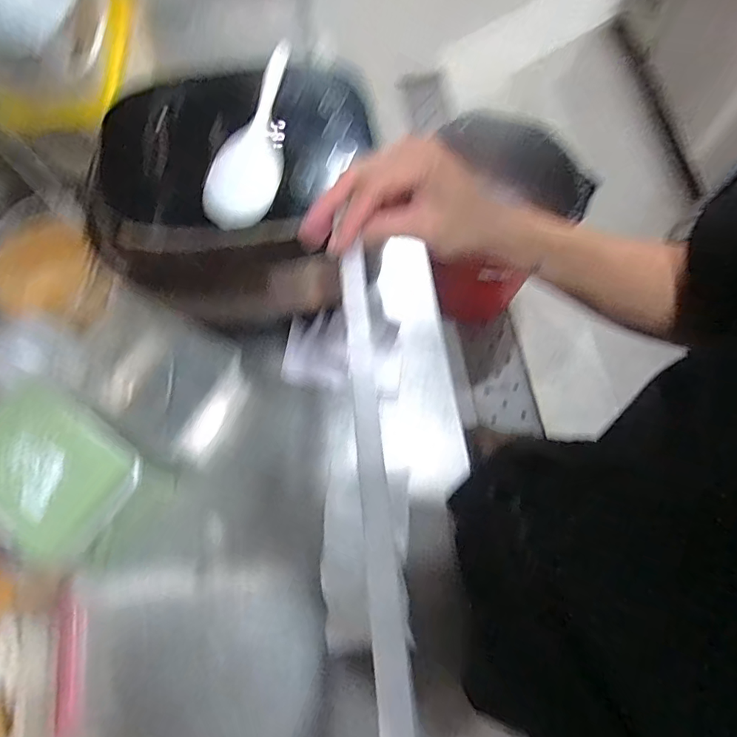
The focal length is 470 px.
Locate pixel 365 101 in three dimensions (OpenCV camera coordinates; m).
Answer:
(-0.003, -0.310, 0.549)

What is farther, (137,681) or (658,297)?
(137,681)

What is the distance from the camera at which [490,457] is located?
2.023 feet

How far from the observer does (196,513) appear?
2.077ft

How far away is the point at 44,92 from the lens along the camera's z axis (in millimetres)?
689

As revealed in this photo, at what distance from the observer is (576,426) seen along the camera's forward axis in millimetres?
1530

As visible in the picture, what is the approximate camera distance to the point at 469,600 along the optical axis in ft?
1.87

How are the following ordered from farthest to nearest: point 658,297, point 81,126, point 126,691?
1. point 81,126
2. point 126,691
3. point 658,297

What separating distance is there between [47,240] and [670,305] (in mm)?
811

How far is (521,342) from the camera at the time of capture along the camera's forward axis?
1564 mm

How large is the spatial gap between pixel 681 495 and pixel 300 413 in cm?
46.8

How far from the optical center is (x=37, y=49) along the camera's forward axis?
0.64m

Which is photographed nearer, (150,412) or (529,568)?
(529,568)

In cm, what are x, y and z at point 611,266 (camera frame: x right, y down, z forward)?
(19.7, -8.2, 38.4)

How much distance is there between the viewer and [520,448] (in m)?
0.60

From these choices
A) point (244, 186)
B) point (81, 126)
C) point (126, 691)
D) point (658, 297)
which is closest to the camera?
point (658, 297)

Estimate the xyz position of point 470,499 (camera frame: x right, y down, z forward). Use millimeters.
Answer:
(134, 171, 619)

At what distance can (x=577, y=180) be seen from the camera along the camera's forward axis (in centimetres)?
117.6

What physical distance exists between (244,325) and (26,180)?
45.1 centimetres

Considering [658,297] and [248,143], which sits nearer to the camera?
[658,297]

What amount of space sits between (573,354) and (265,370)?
1.16 metres

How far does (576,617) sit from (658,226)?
159.4 cm

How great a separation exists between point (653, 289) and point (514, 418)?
1.14 meters
